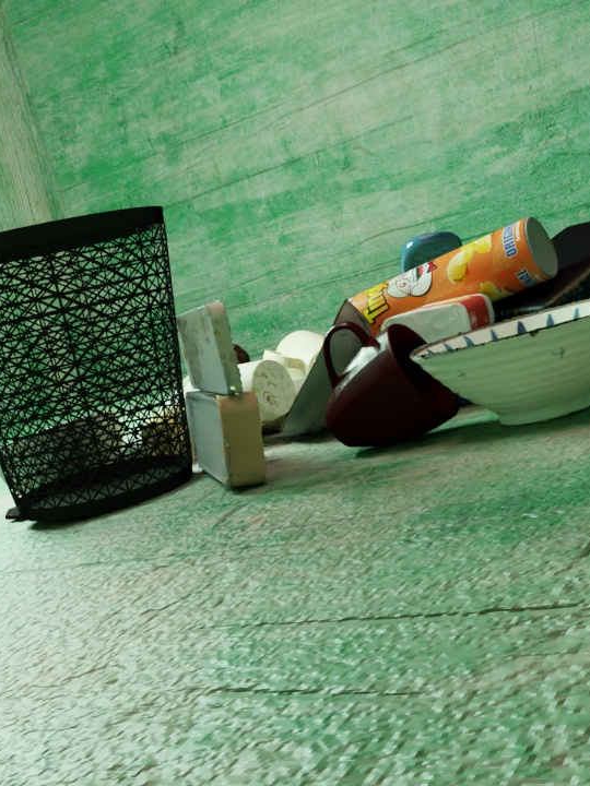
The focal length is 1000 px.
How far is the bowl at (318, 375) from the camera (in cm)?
97.4
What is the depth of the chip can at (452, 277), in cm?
100.1
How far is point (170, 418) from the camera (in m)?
1.068
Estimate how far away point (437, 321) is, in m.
0.903
